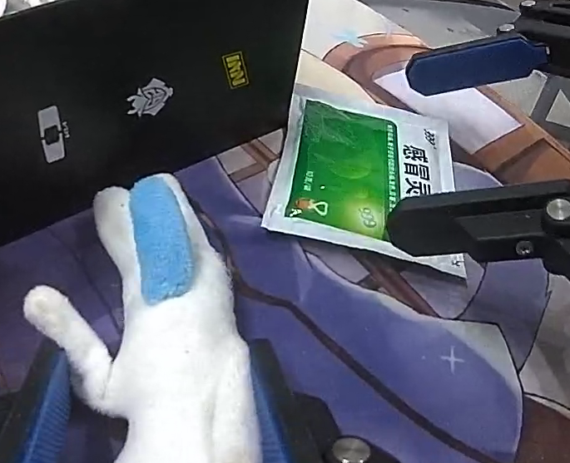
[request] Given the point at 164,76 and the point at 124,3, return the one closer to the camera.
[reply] The point at 124,3 is closer to the camera.
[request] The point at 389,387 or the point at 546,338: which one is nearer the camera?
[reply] The point at 389,387, it seems.
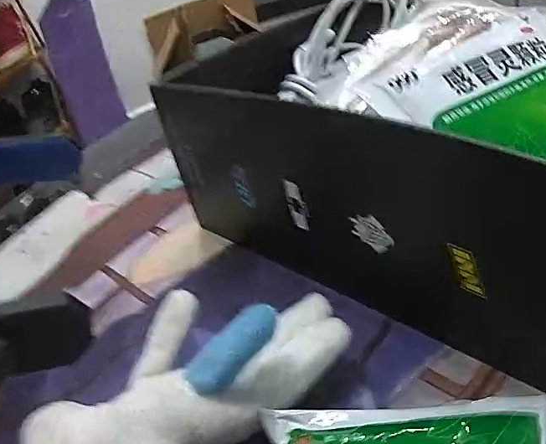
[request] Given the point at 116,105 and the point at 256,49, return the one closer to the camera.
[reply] The point at 256,49 is closer to the camera.
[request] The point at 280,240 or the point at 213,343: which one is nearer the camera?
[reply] The point at 213,343, it seems.
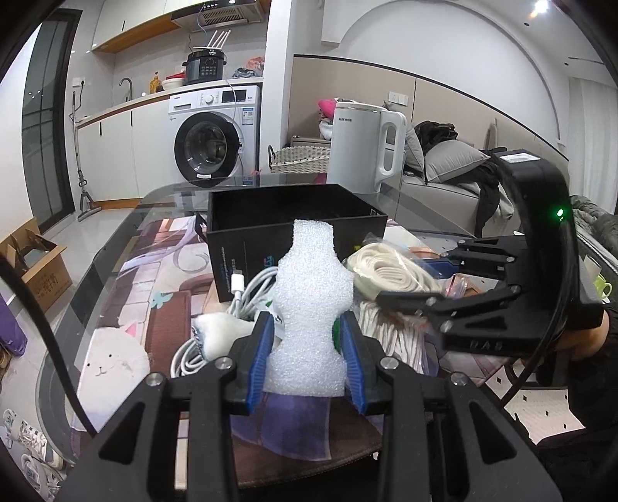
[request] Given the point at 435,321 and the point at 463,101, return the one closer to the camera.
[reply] The point at 435,321 is closer to the camera.
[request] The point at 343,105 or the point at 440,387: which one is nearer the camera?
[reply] The point at 440,387, it seems.
